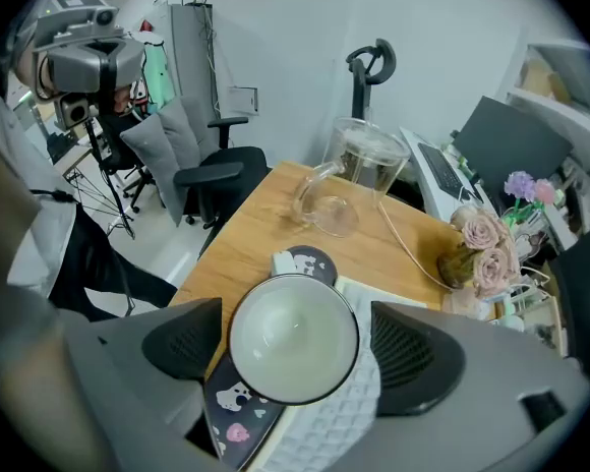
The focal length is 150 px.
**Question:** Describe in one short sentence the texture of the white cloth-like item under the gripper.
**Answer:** It has a quilted, puffy texture.

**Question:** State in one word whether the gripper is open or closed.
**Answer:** Open

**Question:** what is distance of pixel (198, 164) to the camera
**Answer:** 635 mm.

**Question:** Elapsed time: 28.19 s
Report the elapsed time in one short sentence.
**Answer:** The elapsed time is 28.19 s.

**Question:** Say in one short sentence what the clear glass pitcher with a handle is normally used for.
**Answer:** It is normally used for holding and pouring drinks.

